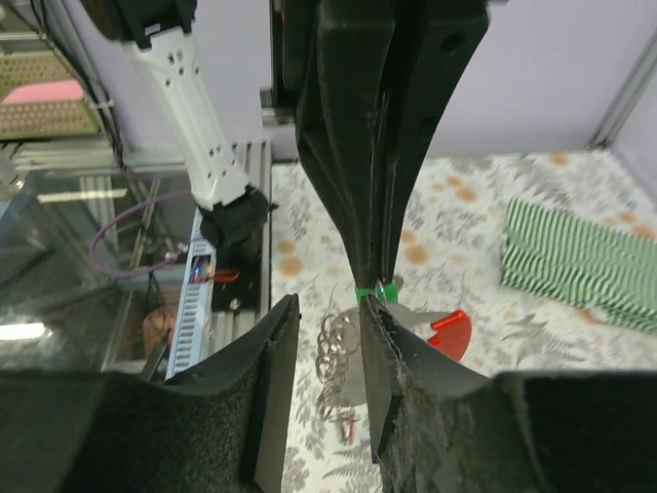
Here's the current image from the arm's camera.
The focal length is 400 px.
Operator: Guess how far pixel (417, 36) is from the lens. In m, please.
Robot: 0.124 meters.
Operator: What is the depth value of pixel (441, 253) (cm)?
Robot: 65.2 centimeters.
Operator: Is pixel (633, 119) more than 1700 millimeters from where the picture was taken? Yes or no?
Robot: No.
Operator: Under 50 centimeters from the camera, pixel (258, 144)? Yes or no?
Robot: No.
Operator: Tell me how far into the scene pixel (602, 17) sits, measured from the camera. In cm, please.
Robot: 69.0 centimeters.
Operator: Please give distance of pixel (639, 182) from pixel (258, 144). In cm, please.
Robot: 75.8 centimeters.
